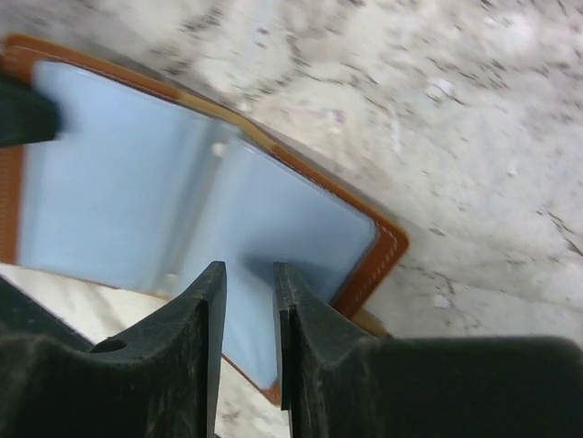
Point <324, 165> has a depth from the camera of 5.7 inches.
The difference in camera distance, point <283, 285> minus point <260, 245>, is -1.6 inches.
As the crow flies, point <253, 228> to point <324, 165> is 1.5 inches.
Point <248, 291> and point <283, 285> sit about 2.1 inches from each other.
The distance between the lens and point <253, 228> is 6.2 inches.
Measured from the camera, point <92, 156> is 5.7 inches away.
